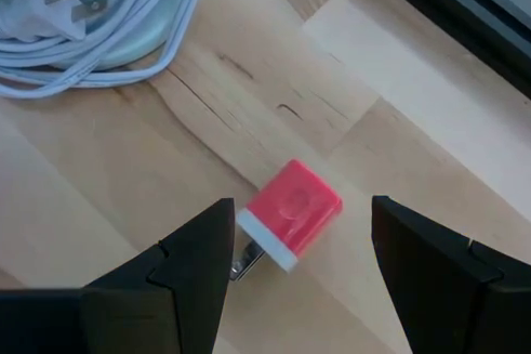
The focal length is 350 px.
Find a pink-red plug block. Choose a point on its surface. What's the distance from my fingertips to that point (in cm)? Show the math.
Where the fingertips would meet: pixel (310, 216), depth ~ 10.9 cm
Pink-red plug block: pixel (294, 207), depth ~ 13.1 cm
Forward = object depth - fingertip depth = 13.1 - 10.9 = 2.2 cm
Right of the fingertips ~ -0.4 cm
Down from the fingertips ~ 0.1 cm
Distance = sqrt(forward**2 + right**2 + down**2) = sqrt(2.2**2 + (-0.4)**2 + 0.1**2) = 2.2 cm
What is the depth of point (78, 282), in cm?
14.6
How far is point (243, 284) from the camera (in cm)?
15.0
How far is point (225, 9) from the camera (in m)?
0.178
